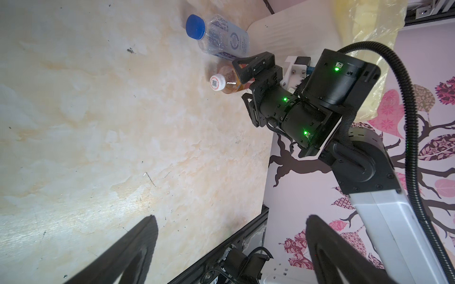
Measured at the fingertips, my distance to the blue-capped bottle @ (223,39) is 30 centimeters.
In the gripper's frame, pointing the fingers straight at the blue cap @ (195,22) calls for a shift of 5 centimeters left and 13 centimeters up.
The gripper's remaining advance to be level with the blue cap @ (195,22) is 25 centimeters.
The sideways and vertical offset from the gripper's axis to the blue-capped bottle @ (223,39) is 1 centimeter left and 10 centimeters up.
